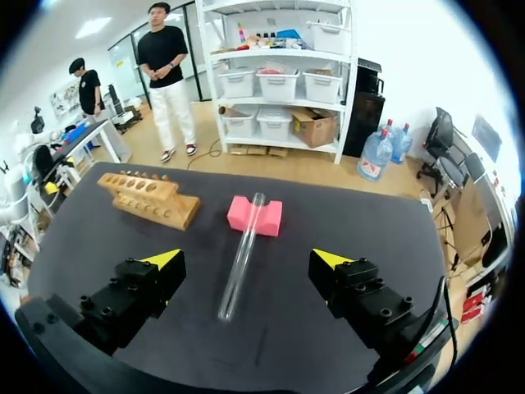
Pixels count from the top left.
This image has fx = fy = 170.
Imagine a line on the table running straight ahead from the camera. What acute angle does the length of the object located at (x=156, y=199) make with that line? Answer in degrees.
77
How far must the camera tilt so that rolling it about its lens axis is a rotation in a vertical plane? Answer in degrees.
50
